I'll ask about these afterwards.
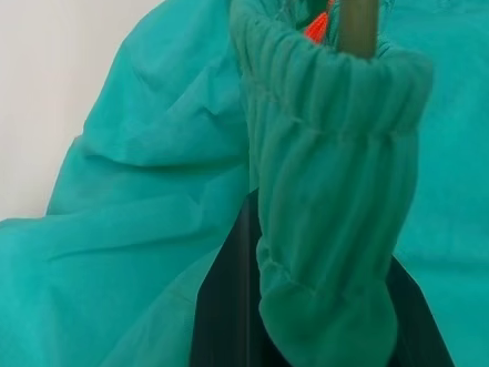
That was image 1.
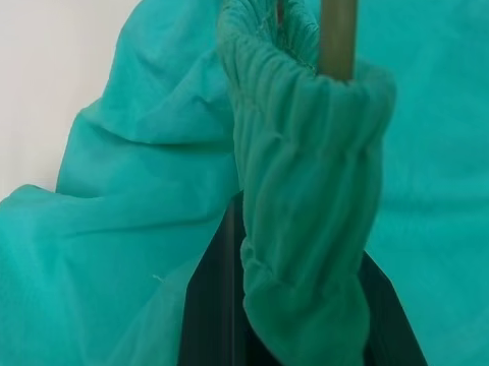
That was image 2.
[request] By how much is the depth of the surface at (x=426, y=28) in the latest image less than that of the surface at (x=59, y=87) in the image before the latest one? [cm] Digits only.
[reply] 5.5
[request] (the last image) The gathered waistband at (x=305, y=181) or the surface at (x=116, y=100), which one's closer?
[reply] gathered waistband at (x=305, y=181)
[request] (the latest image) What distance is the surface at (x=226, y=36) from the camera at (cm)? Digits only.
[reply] 6.9
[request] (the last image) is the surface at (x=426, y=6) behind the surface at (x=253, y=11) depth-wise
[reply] yes
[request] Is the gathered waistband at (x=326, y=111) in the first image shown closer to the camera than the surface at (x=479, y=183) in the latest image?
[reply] yes
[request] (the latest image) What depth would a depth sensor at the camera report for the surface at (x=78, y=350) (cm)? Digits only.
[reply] 12.0
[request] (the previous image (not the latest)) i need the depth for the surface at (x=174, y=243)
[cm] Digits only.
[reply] 13.9
